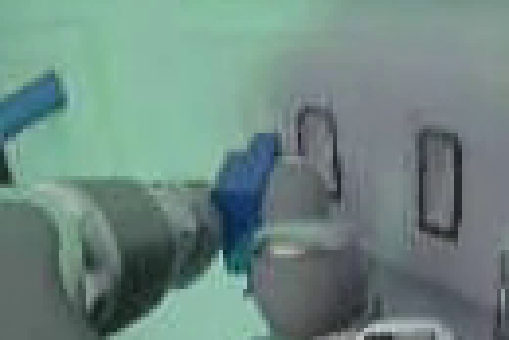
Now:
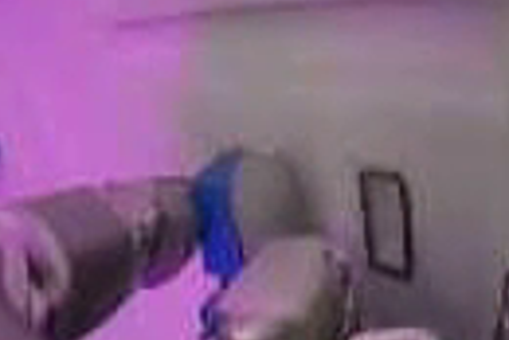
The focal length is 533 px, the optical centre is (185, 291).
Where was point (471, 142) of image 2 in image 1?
out of view
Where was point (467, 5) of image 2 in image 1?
out of view
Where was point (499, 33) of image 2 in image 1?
out of view
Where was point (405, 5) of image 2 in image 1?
out of view
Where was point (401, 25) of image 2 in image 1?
[466, 3]
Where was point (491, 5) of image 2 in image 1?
out of view
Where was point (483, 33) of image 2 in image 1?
out of view
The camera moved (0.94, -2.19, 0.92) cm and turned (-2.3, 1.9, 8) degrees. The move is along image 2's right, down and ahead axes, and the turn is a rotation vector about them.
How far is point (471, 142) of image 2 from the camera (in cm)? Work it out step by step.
Match in image 1: out of view, so can't triangulate
Depth ~ 9.0 cm
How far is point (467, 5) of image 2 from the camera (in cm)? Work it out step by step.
Match in image 1: out of view, so can't triangulate
Depth ~ 7.8 cm
